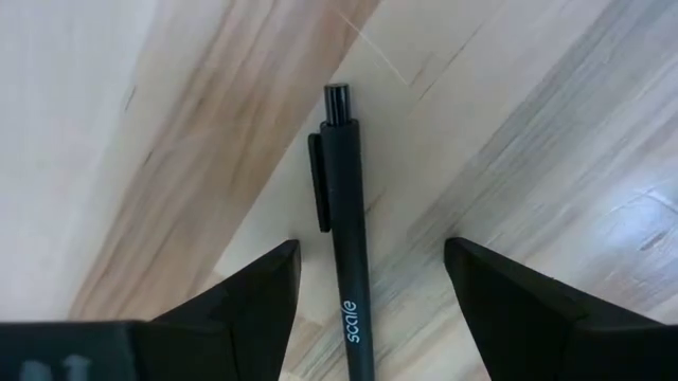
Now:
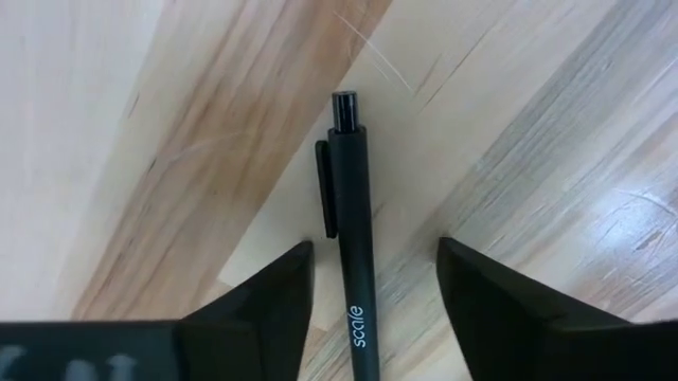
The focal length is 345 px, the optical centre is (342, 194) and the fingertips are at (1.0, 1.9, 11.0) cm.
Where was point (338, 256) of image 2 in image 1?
[332, 250]
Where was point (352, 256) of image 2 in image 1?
[345, 251]
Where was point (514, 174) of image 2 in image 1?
[513, 169]
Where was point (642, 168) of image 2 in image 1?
[646, 166]
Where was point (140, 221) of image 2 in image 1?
[138, 210]
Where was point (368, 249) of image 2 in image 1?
[362, 244]
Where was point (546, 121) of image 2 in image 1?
[545, 115]
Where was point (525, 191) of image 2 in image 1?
[525, 186]
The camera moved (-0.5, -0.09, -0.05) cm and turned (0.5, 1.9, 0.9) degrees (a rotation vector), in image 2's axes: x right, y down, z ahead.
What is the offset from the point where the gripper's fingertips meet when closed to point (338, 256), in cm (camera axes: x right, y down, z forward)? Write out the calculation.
In image 1: (332, 250)
Lens distortion: small
With the camera's turn undone = (332, 250) rotated by (-0.5, -1.9, -0.9) degrees = (321, 253)
Shift in x = 321 - 338 = -17 px
Pixels from centre = 321 - 342 = -21 px
Depth = (focal length * move right - pixels from centre * move ahead) / shift = (345 * (-0.5) - (-21) * (-0.05)) / (-17) = (-172.5 - 1.05) / (-17) = -173.55 / (-17) = 10.2 cm
Right of the camera = (x - centre x) * depth / focal length = (338 - 342) * 10.2 / 345 = -0.1 cm
Down from the camera = (y - centre y) * depth / focal length = (256 - 194) * 10.2 / 345 = 1.8 cm
Offset = (right, down, depth) - fingertips = (-0.1, 1.8, 10.2) - (1.0, 1.9, 11.0) = (-1.1, -0.1, -0.8) cm
Between the fingers? yes
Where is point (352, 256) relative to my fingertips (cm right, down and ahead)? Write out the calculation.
In image 1: (345, 251)
Lens distortion: small
With the camera's turn undone = (345, 251) rotated by (-0.5, -1.9, -0.9) degrees = (334, 254)
Shift in x = 334 - 352 = -18 px
Pixels from centre = 334 - 342 = -8 px
Depth = (focal length * move right - pixels from centre * move ahead) / shift = (345 * (-0.5) - (-8) * (-0.05)) / (-18) = (-172.5 - 0.4) / (-18) = -172.9 / (-18) = 9.6 cm
Right of the camera = (x - centre x) * depth / focal length = (352 - 342) * 9.6 / 345 = 0.3 cm
Down from the camera = (y - centre y) * depth / focal length = (256 - 194) * 9.6 / 345 = 1.7 cm
Offset = (right, down, depth) - fingertips = (0.3, 1.7, 9.6) - (1.0, 1.9, 11.0) = (-0.7, -0.2, -1.4) cm
Between the fingers? yes
